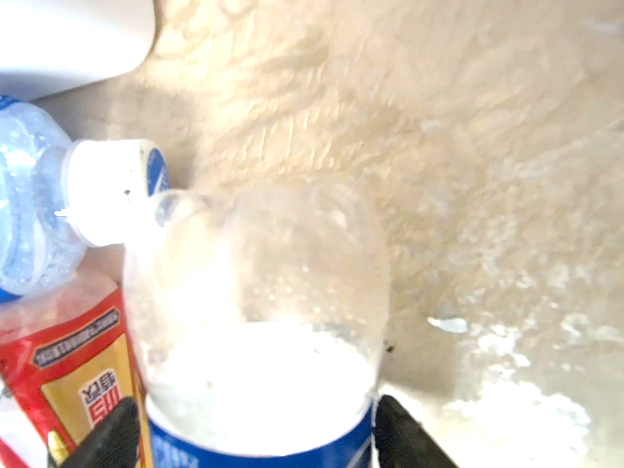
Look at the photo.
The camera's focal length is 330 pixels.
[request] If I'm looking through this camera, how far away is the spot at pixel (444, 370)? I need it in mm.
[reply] 110
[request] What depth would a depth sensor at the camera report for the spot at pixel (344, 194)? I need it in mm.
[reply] 106
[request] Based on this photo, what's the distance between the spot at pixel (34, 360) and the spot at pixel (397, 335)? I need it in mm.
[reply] 108
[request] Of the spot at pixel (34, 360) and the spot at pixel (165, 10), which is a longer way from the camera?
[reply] spot at pixel (165, 10)
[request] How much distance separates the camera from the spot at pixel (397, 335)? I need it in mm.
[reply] 111
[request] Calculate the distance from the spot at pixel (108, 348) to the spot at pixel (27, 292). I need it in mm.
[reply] 31
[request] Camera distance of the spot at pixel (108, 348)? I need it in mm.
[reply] 105
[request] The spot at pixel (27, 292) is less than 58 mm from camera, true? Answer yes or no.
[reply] No
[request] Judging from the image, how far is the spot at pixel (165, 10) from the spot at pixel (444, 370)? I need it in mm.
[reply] 141
